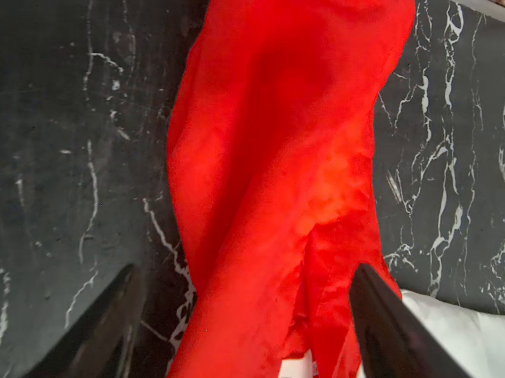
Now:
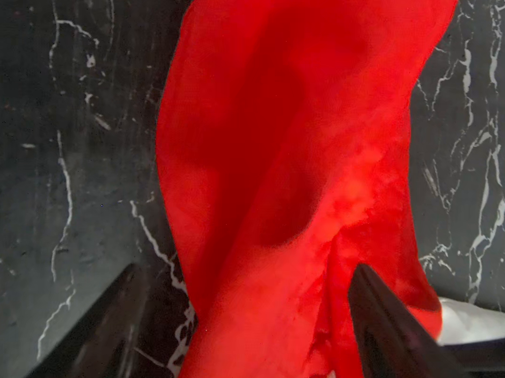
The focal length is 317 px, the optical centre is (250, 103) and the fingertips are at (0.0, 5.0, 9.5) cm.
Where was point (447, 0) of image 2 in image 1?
[397, 41]
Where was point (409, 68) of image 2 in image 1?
[367, 93]
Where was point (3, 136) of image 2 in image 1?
[46, 144]
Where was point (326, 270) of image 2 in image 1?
[303, 260]
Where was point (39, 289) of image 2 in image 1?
[69, 269]
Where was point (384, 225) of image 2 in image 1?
[352, 223]
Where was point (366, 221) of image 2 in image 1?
[337, 219]
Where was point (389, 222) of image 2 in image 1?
[356, 221]
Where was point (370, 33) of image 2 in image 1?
[334, 67]
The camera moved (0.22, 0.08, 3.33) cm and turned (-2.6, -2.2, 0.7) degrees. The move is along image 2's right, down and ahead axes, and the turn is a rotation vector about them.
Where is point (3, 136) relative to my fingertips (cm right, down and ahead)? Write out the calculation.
In image 1: (46, 144)
Lens distortion: small
Corrected for the turn = (46, 144) rotated by (2.6, 2.2, -0.7) degrees = (64, 131)
Disparity in x = 64 - 3 = 61 px
Pixels from centre = 64 - 250 = -186 px
Depth = (focal length · move right - pixels from centre · move ahead) / disparity = (317 · 0.22 - (-186) · 3.33) / 61 = (69.74 - (-619.38)) / 61 = 689.12 / 61 = 11.3 cm
Right of the camera = (x - centre x) · depth / focal length = (3 - 250) · 11.3 / 317 = -8.8 cm
Down from the camera = (y - centre y) · depth / focal length = (136 - 103) · 11.3 / 317 = 1.2 cm
Offset = (right, down, depth) - fingertips = (-8.8, 1.2, 11.3) - (0.0, 5.0, 9.5) = (-8.8, -3.8, 1.8) cm
Would the fingertips close on that exact spot? no
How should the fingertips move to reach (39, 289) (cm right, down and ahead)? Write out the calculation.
In image 1: (69, 269)
Lens distortion: small
Corrected for the turn = (69, 269) rotated by (2.6, 2.2, -0.7) degrees = (90, 250)
Disparity in x = 90 - 39 = 51 px
Pixels from centre = 90 - 250 = -160 px
Depth = (focal length · move right - pixels from centre · move ahead) / disparity = (317 · 0.22 - (-160) · 3.33) / 51 = (69.74 - (-532.8)) / 51 = 602.54 / 51 = 11.8 cm
Right of the camera ≈ -7.9 cm
Down from the camera ≈ 6.5 cm
Offset = (right, down, depth) - fingertips = (-7.9, 6.5, 11.8) - (0.0, 5.0, 9.5) = (-7.9, 1.5, 2.3) cm
Would the fingertips close on that exact spot? no
